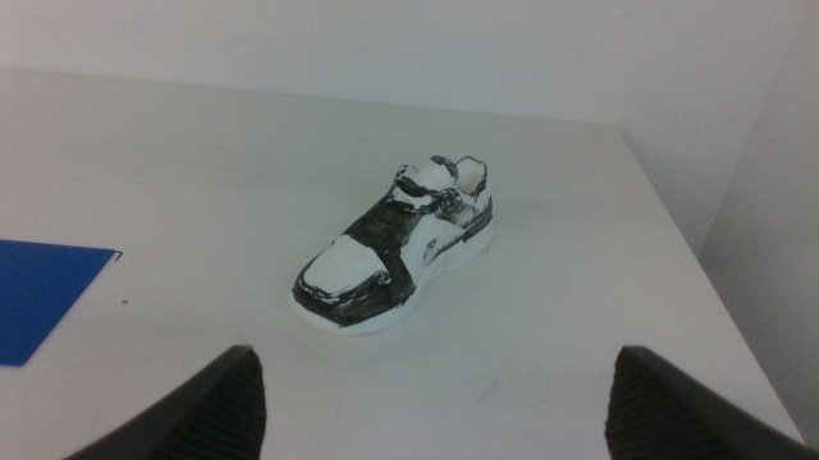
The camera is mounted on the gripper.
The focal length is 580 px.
Counting only the direction the gripper points, the shoe at (422, 231) is ahead of the jaw tips by 22cm.
